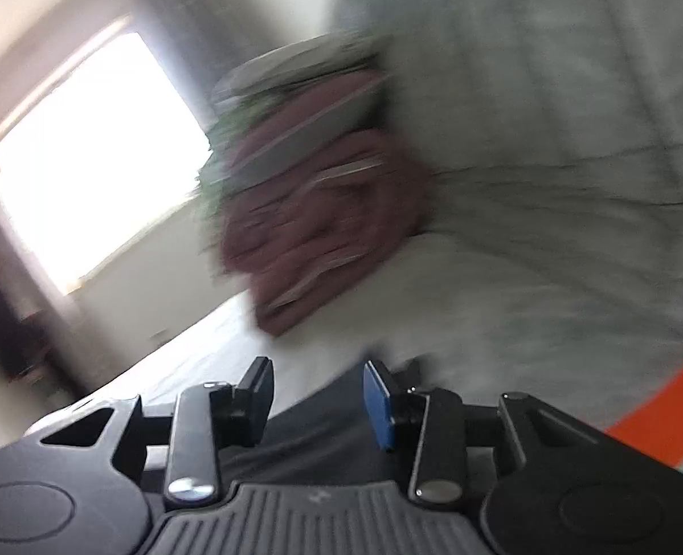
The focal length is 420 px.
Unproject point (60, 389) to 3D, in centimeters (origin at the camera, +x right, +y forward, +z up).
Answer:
(-194.9, 240.4, -80.4)

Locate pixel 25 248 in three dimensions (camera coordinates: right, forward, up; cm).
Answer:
(-214.0, 228.2, 18.5)

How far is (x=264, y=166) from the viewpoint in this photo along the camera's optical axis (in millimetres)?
869

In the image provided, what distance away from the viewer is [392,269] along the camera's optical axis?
0.838 metres

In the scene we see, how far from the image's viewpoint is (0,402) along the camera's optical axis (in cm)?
200.9

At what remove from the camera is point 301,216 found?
2.998 feet

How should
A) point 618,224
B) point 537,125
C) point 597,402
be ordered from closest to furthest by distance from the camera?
point 597,402, point 618,224, point 537,125

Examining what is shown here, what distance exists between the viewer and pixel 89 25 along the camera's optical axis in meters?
2.082

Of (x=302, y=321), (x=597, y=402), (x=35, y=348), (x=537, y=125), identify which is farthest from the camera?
(x=35, y=348)

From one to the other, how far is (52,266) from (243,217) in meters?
2.389

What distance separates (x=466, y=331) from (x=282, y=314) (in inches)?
20.39

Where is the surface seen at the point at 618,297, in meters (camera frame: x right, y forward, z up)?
(0.266, 0.341, -0.021)

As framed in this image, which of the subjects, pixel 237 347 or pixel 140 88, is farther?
pixel 140 88

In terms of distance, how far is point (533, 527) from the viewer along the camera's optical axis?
0.047m

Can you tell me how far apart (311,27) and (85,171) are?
6.358 feet

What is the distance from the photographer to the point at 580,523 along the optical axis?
0.045 m

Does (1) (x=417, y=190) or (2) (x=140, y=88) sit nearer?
(1) (x=417, y=190)

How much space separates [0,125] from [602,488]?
340.6 cm

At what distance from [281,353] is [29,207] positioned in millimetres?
2741

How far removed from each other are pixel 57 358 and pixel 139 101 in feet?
6.033

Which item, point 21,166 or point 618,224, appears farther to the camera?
point 21,166

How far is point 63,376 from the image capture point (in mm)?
2418

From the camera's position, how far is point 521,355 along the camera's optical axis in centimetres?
39.2
